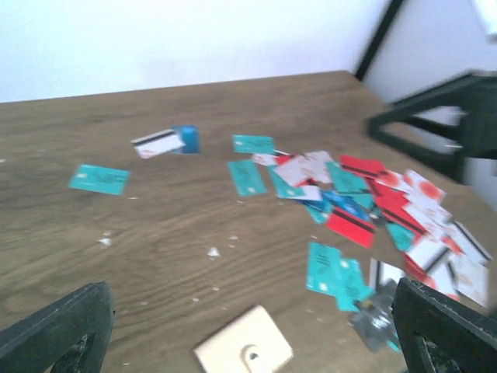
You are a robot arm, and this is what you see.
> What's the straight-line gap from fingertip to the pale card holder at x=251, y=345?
It measures 33.7 centimetres.
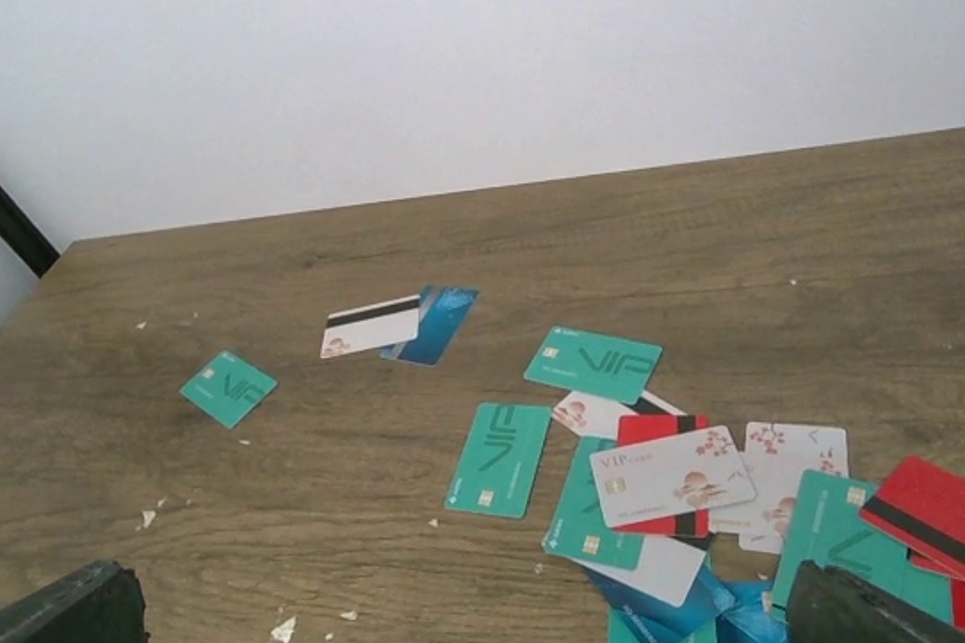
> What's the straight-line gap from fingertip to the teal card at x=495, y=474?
It measures 36.2 centimetres.
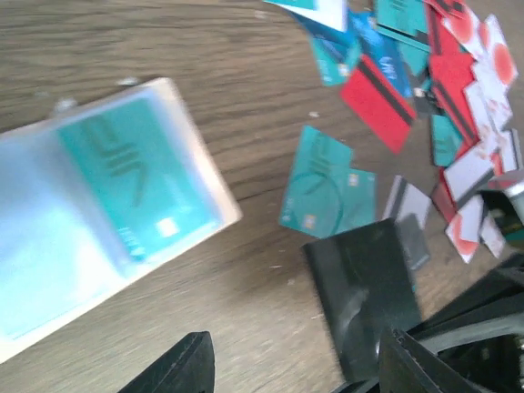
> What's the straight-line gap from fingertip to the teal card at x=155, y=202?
It measures 15.5 centimetres.
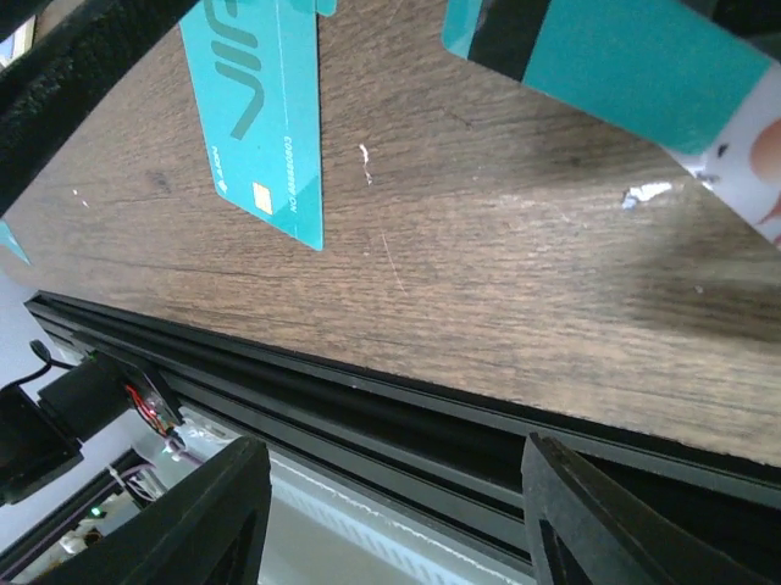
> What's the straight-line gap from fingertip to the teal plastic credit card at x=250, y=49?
It measures 11.4 centimetres.
